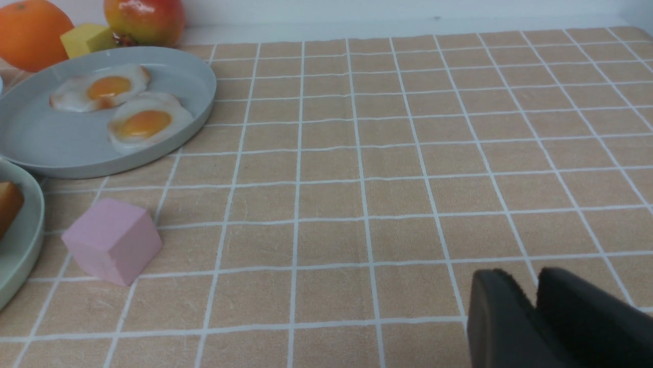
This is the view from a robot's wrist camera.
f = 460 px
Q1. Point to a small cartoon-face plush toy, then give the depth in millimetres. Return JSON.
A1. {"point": null, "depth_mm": null}

